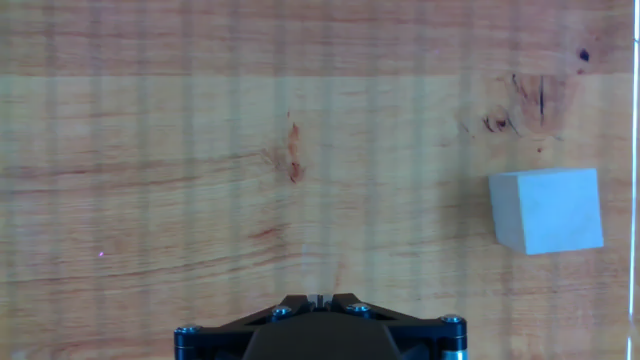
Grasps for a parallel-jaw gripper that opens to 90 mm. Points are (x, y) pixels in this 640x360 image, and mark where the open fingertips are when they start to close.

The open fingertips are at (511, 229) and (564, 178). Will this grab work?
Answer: No

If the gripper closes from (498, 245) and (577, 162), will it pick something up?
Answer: Yes

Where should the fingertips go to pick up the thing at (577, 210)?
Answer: [[540, 258], [545, 156]]

